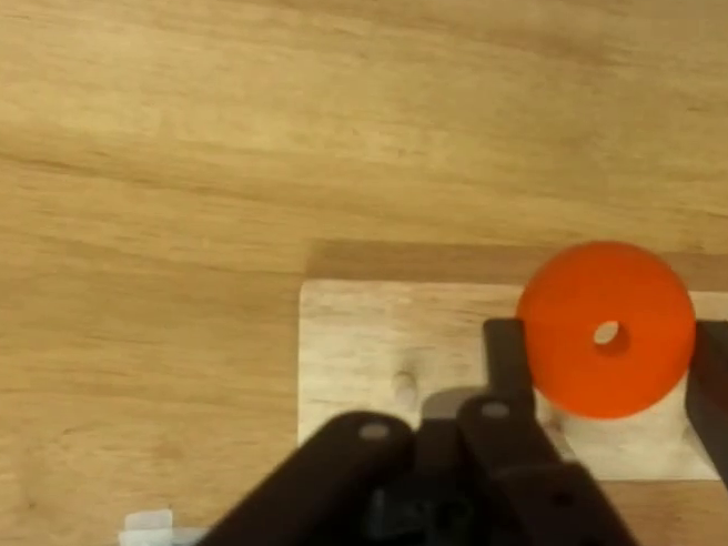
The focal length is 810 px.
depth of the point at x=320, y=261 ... 21.9 cm.
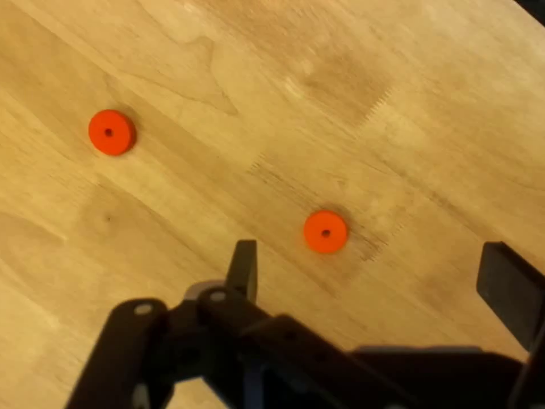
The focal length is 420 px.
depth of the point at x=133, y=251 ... 38.5 cm.
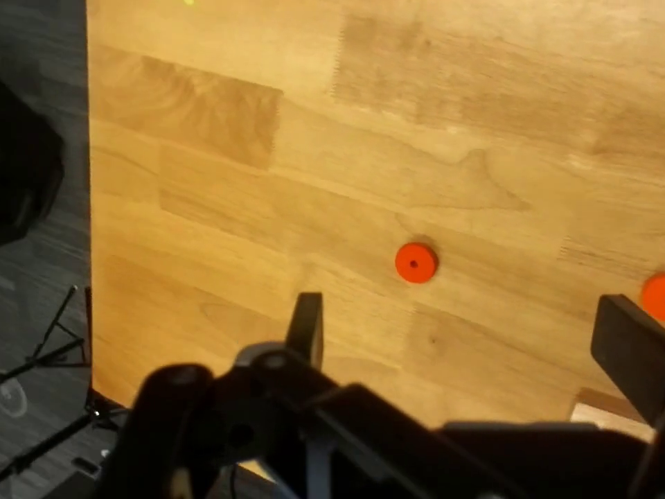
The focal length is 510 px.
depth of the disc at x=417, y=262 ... 43.9 cm.
